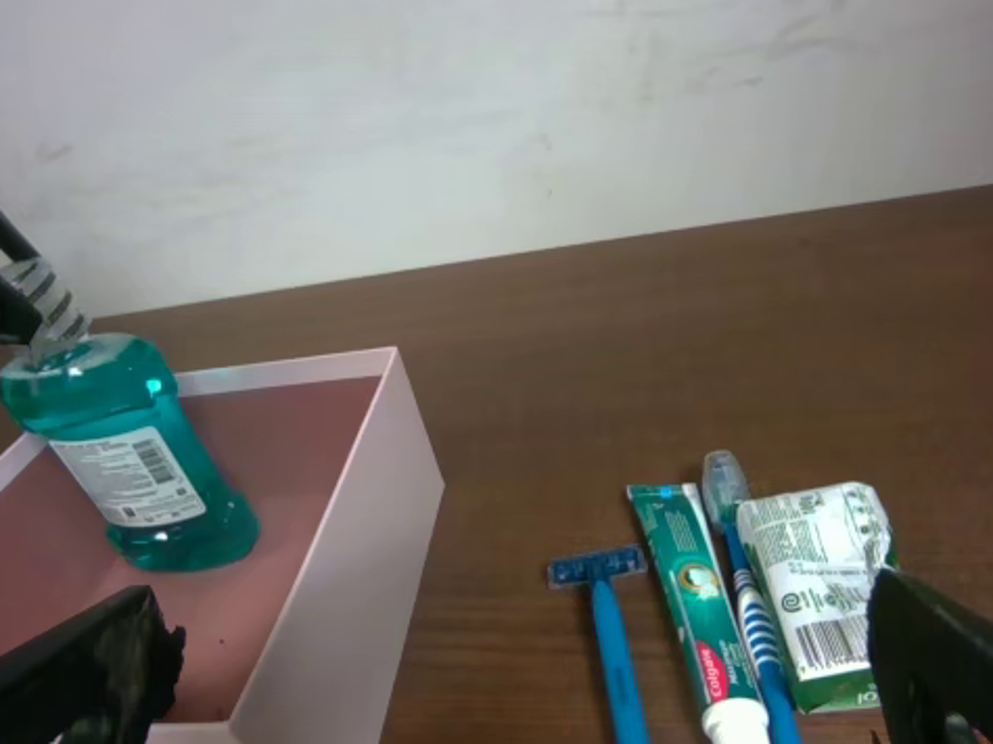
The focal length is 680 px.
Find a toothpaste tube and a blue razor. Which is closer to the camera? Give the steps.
Toothpaste tube: at (734, 719), depth ≈ 21.9 cm
Blue razor: at (590, 571), depth ≈ 29.6 cm
Comparison: 21.9 < 29.6
Closer: toothpaste tube
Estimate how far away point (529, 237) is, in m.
0.621
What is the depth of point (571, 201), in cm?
59.8
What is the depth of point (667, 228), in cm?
60.0
